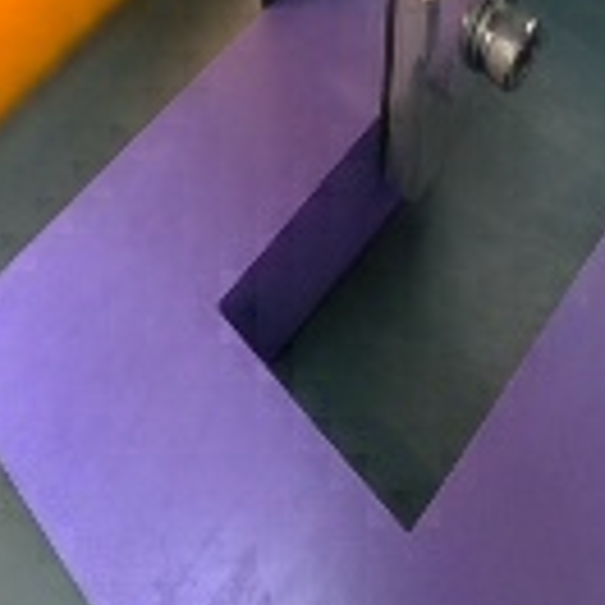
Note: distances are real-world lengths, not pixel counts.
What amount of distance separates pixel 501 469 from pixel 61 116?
11.7 cm

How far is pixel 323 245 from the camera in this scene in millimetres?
144

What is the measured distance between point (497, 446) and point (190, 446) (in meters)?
0.049

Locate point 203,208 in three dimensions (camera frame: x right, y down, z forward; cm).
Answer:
(-1.8, -1.3, 13.3)

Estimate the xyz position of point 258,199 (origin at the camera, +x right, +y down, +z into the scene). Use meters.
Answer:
(-0.008, -0.015, 0.133)

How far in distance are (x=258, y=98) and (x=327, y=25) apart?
2.0 centimetres

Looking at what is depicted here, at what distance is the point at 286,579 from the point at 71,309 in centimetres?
5.2

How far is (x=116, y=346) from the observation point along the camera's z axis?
0.403 ft

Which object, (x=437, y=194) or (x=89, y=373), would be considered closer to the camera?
(x=89, y=373)

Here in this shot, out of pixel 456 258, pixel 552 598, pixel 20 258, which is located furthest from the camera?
pixel 456 258

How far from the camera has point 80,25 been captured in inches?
6.87

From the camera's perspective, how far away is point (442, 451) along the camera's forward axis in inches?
5.44

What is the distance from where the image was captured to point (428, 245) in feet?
0.506

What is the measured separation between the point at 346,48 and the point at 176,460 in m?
0.072

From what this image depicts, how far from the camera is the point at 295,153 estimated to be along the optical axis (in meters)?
0.137

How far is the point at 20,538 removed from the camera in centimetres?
13.5

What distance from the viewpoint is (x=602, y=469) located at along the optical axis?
0.366ft

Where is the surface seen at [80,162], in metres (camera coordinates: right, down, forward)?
(-0.051, -0.024, 0.164)

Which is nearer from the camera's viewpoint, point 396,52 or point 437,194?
point 396,52

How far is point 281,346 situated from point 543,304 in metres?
0.055

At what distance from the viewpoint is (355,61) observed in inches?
5.69

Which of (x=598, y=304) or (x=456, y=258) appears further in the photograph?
(x=456, y=258)

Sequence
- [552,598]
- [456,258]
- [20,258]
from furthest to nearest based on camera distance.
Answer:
[456,258], [20,258], [552,598]
